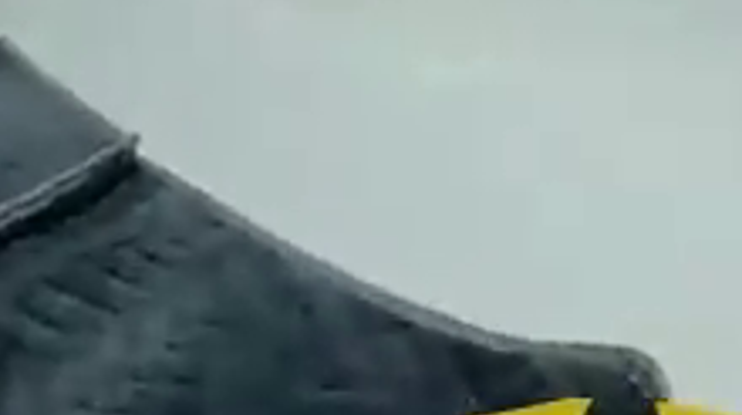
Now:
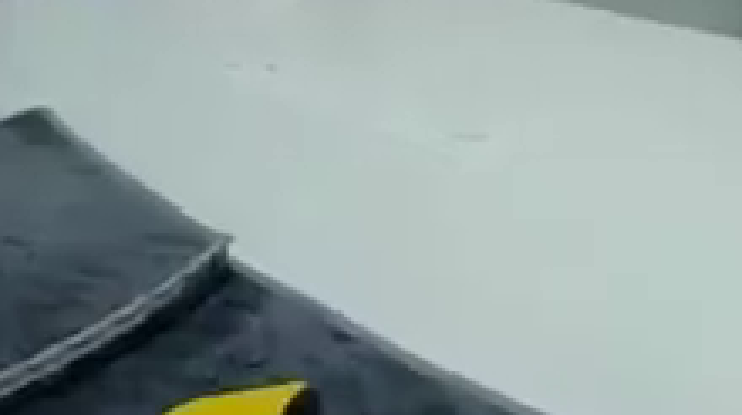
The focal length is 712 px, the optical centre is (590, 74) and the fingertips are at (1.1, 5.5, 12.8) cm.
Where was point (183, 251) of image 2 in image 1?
[93, 148]
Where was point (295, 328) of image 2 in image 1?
[176, 216]
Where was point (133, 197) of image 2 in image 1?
[64, 106]
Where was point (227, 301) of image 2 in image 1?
[125, 193]
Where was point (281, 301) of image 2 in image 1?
[172, 193]
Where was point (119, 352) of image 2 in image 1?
[24, 232]
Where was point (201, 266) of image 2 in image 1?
[102, 159]
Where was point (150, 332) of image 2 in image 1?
[56, 216]
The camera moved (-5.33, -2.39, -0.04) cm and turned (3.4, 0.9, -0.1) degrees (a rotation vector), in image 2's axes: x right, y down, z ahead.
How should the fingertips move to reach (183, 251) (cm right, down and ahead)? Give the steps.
Match in image 1: (93, 148)
Lens distortion: too large to triangulate
Depth: about 24.0 cm
Right of the camera: about -16.0 cm
Down from the camera: about 6.9 cm
Offset = (right, down, depth) - fingertips = (-16.0, 6.9, 24.0) - (1.1, 5.5, 12.8) = (-17.1, 1.4, 11.2) cm
Would the fingertips close on that exact spot? no
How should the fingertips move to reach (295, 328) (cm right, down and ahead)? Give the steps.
Match in image 1: (176, 216)
Lens distortion: too large to triangulate
Depth: about 22.7 cm
Right of the camera: about -10.6 cm
Down from the camera: about 9.1 cm
Offset = (right, down, depth) - fingertips = (-10.6, 9.1, 22.7) - (1.1, 5.5, 12.8) = (-11.7, 3.6, 9.9) cm
Would the fingertips close on that exact spot? no
